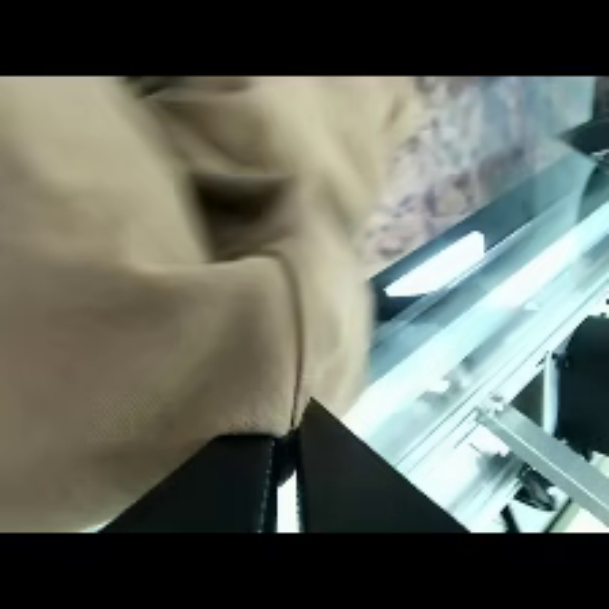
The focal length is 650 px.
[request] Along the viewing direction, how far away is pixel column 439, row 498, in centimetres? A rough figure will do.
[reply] roughly 60 centimetres
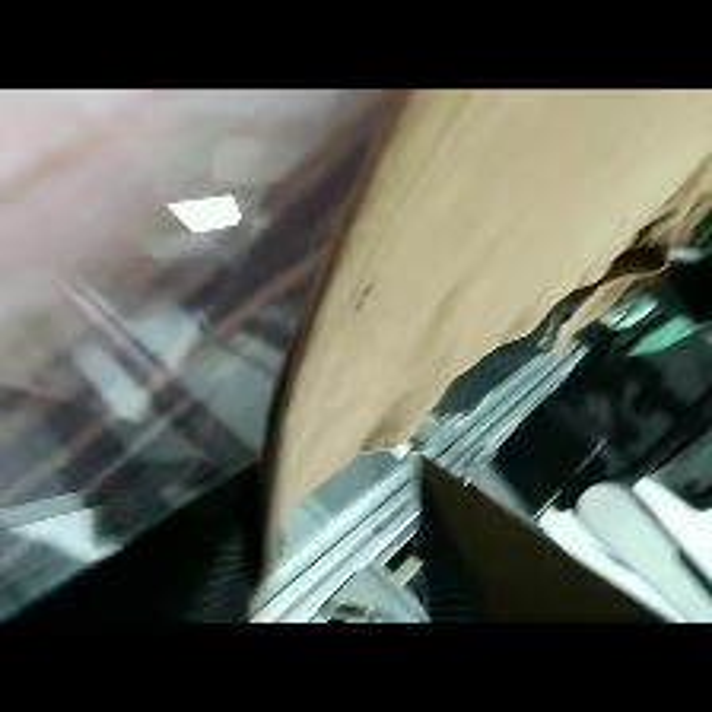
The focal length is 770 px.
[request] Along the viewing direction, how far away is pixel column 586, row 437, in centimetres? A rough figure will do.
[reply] roughly 73 centimetres
